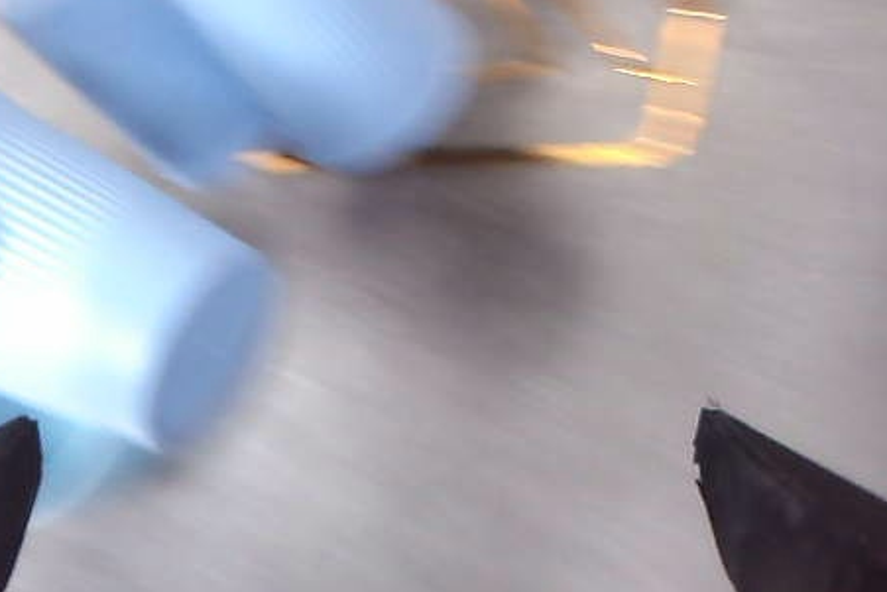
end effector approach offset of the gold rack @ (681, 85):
21.1 centimeters
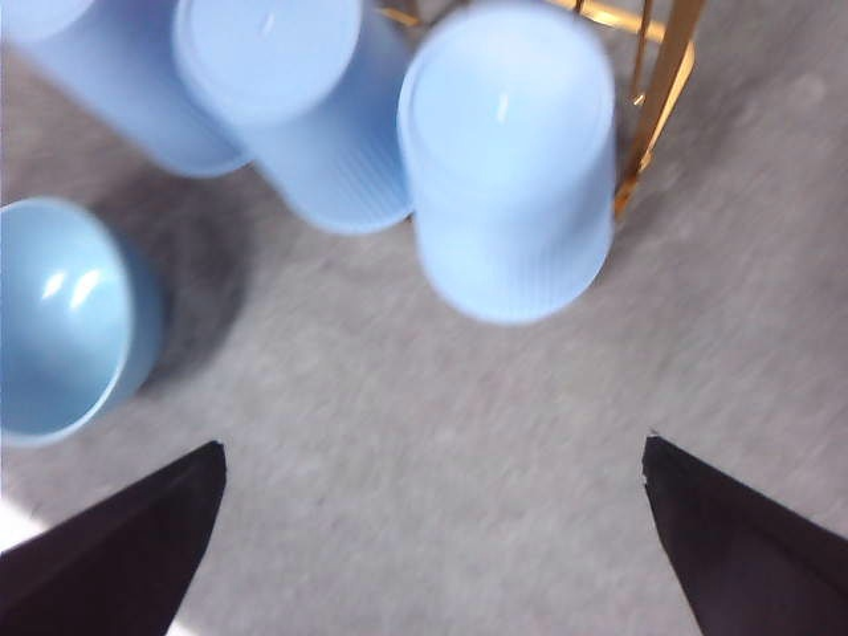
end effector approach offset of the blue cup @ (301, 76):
7.7 centimeters
